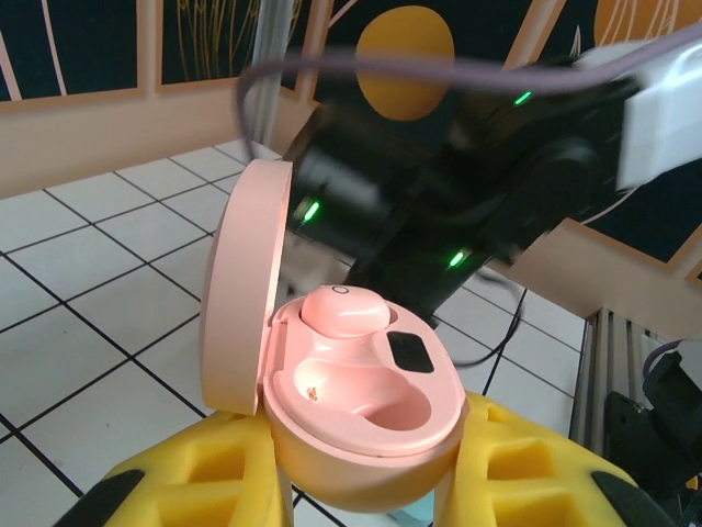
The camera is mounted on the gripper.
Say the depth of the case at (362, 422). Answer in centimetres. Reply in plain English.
The distance from the camera to the case at (362, 422) is 7.4cm.
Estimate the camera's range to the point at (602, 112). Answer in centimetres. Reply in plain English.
Along the camera's viewing axis, the point at (602, 112) is 18.4cm out.
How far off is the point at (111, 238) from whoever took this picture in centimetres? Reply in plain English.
Looking through the camera, the point at (111, 238) is about 52.6cm away.
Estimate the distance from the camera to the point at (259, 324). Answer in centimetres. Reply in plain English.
As far as I can tell, the point at (259, 324) is 7.4cm from the camera.
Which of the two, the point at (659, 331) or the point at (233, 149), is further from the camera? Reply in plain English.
Between the point at (659, 331) and the point at (233, 149), the more distant from the lens is the point at (233, 149).
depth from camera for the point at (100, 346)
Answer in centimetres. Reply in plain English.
Along the camera's viewing axis, the point at (100, 346) is 40.4cm out.
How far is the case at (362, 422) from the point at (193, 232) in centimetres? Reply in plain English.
The case at (362, 422) and the point at (193, 232) sit about 55.1cm from each other.
